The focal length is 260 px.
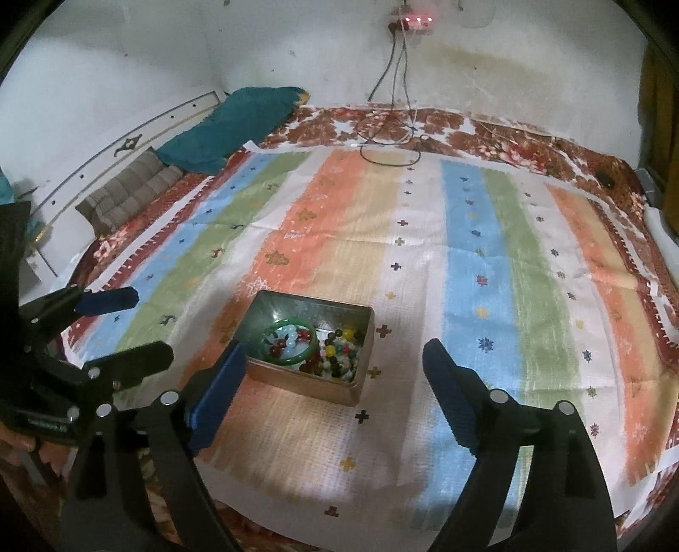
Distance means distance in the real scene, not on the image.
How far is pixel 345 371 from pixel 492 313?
221 millimetres

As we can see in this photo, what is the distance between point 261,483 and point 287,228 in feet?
1.379

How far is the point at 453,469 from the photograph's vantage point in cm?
19.5

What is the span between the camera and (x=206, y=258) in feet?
1.487

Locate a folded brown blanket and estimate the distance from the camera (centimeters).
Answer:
(127,190), 61.7 centimeters

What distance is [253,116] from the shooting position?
830 millimetres

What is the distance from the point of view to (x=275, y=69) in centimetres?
88.8

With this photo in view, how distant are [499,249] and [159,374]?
0.580 m

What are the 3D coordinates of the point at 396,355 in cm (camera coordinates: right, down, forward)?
(6.9, 9.3, 30.1)

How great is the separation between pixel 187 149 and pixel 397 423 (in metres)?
1.006

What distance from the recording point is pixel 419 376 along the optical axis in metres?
0.276

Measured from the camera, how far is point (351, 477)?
7.91 inches

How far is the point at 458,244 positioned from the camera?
0.414 metres

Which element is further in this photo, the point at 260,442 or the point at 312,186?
the point at 312,186

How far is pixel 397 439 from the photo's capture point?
0.749 feet

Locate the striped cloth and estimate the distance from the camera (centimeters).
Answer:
[467,275], 36.9 centimeters

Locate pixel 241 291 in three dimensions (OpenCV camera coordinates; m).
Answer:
(-0.149, 0.020, 0.381)

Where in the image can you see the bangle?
[290, 343]

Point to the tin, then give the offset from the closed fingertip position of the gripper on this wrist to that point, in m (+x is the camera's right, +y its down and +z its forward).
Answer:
(335,388), offset (-0.004, 0.066, 0.098)

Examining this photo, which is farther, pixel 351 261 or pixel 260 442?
pixel 351 261

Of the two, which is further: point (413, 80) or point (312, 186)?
point (413, 80)
